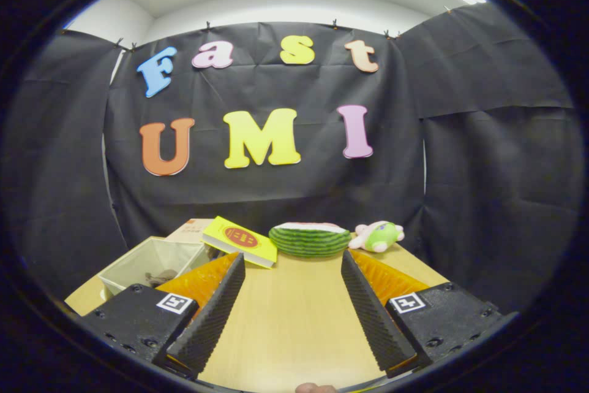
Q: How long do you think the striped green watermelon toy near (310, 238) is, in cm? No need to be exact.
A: 29cm
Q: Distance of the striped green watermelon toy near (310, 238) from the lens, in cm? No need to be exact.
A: 65cm
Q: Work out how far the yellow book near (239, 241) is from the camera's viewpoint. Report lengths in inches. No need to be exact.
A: 25in
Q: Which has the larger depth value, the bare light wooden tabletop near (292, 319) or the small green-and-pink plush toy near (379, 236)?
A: The small green-and-pink plush toy
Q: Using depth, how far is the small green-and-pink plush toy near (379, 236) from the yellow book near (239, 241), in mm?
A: 490mm
